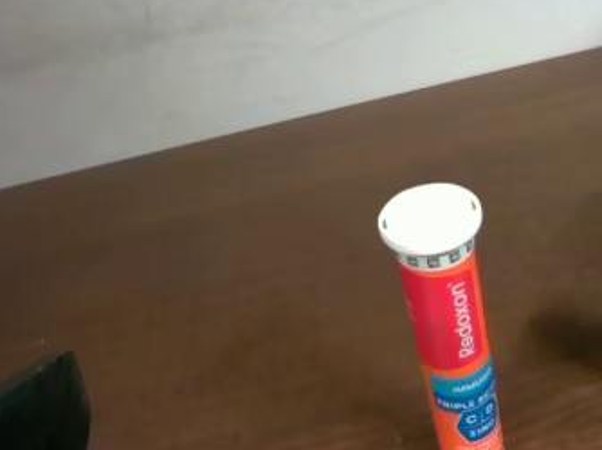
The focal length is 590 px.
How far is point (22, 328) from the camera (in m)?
0.408
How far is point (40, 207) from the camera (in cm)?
56.6
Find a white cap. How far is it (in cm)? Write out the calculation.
Location: (431, 216)
Endpoints: (379, 219), (482, 219)
Apparent span = 482 - 379 = 103 px
Actual span ~ 3.2 cm
Distance = focal length * actual span / apparent span = 590 * 3.2 / 103 = 18.3 cm
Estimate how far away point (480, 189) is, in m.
0.439
